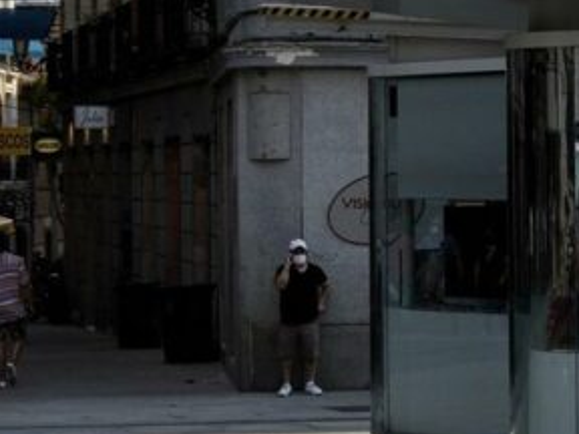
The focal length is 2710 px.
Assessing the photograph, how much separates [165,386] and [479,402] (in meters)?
12.7

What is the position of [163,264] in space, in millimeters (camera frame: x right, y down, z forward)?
(-1752, 659, 37742)

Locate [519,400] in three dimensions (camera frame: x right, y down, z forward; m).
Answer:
(1.04, 0.83, 12.29)

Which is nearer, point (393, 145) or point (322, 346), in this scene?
point (393, 145)

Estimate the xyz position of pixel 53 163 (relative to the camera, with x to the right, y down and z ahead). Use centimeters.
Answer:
(-505, -114, 5788)

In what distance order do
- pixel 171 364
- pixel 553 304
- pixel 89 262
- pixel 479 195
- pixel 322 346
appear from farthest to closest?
pixel 89 262 > pixel 171 364 > pixel 322 346 > pixel 479 195 > pixel 553 304

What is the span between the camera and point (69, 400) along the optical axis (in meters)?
25.4

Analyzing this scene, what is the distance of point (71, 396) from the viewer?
26.2 meters

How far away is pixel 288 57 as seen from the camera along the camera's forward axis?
26.3 metres

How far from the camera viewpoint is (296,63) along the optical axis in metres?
26.4

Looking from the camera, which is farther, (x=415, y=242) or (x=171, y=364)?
(x=171, y=364)

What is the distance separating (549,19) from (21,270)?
54.4 ft

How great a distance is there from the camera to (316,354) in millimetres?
25705

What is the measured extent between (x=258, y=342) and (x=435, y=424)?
36.5 ft

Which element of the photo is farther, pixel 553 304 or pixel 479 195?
pixel 479 195

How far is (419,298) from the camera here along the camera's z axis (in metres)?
15.8

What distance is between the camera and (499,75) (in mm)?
15006

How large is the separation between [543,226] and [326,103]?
14859 mm

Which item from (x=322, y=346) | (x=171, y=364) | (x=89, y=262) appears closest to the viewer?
(x=322, y=346)

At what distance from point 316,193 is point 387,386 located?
10703 millimetres

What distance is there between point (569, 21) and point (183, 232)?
23173mm

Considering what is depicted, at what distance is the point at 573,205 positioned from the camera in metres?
11.8

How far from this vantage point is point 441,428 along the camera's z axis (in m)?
15.6
